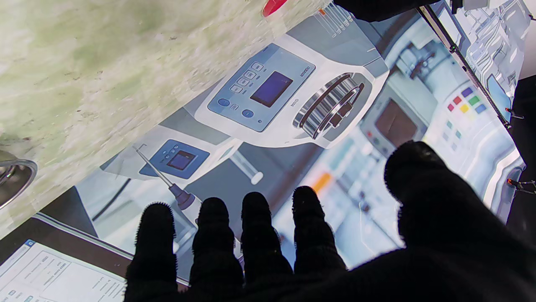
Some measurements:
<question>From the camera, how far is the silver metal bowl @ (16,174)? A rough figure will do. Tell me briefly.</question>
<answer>The depth is 215 millimeters.</answer>
